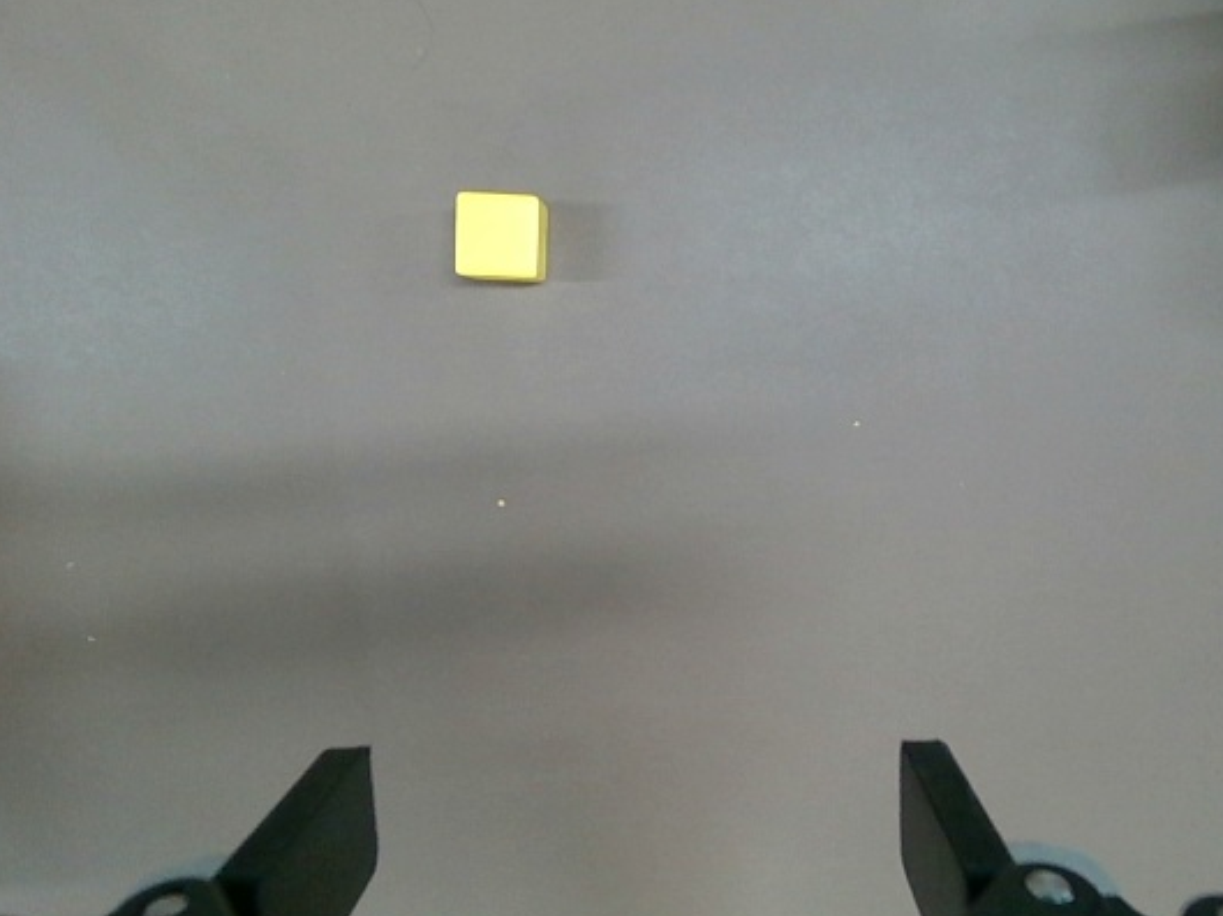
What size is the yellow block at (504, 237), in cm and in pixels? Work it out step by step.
Real size ~ 5.5 cm
Endpoints: (456, 237), (546, 237)
Apparent size = 546 - 456 = 90 px
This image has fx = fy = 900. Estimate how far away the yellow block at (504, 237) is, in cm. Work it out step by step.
Depth = focal length * real size / apparent size = 900 * 5.5 / 90 = 55.0 cm
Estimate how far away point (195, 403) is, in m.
0.609
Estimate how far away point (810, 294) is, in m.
0.589
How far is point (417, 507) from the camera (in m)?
0.615
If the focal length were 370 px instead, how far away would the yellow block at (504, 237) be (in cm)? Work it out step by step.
Depth = focal length * real size / apparent size = 370 * 5.5 / 90 = 22.6 cm
